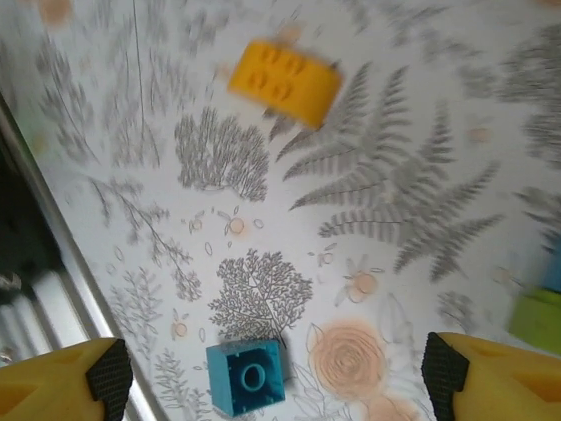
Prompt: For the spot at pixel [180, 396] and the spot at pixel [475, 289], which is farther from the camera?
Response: spot at pixel [180, 396]

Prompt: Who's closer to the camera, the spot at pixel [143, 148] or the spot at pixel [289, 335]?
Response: spot at pixel [289, 335]

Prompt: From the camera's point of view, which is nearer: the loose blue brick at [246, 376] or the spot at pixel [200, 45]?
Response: loose blue brick at [246, 376]

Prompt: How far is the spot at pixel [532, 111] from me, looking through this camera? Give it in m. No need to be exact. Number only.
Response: 0.20

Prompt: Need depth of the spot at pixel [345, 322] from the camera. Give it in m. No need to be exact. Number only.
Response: 0.22

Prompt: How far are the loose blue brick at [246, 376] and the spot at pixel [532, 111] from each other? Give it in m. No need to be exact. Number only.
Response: 0.20

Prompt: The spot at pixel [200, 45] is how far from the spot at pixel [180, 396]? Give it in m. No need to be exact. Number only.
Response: 0.22

